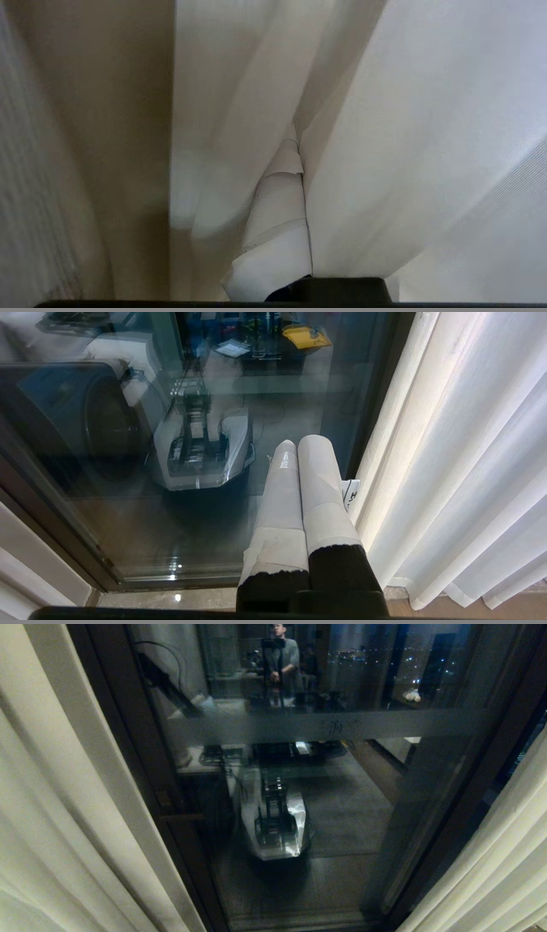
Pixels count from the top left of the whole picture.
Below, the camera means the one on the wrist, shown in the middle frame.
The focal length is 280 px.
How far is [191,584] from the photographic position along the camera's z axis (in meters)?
1.146

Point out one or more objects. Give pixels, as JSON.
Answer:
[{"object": "glass", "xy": [128, 440]}]

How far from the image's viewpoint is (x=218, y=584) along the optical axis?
1155 millimetres

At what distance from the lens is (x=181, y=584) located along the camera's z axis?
1.144 metres
